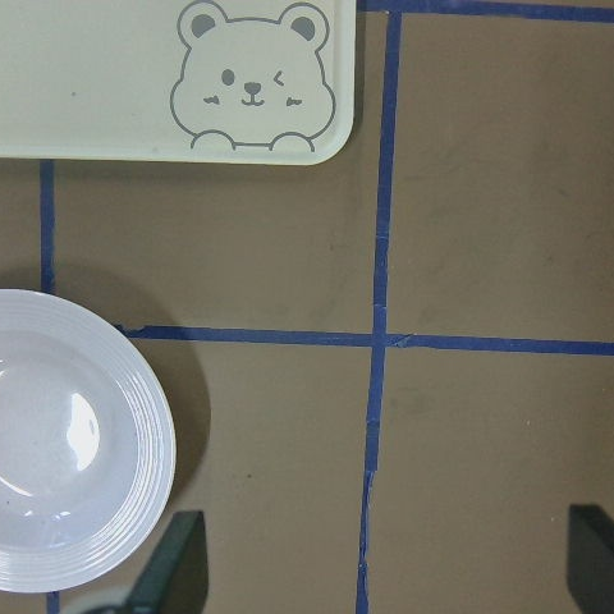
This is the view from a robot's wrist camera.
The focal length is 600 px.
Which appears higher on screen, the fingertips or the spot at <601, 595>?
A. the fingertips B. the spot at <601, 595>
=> A
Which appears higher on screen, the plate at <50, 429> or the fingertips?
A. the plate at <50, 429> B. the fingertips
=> A
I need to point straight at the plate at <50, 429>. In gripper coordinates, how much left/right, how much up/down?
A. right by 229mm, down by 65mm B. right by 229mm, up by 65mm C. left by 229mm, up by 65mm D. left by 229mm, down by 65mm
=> D
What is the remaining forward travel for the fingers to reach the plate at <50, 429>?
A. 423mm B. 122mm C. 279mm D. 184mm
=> C
